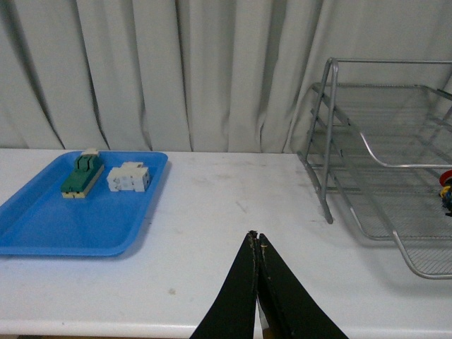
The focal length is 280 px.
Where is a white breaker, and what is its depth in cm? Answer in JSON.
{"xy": [128, 176], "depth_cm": 57.7}
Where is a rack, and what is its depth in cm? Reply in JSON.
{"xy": [367, 148], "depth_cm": 39.4}
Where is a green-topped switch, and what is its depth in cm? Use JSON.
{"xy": [82, 174], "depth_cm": 59.4}
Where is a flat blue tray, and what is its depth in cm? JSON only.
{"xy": [42, 226], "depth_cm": 50.1}
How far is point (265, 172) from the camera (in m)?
0.672
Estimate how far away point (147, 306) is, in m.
0.371
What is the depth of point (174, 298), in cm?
38.3
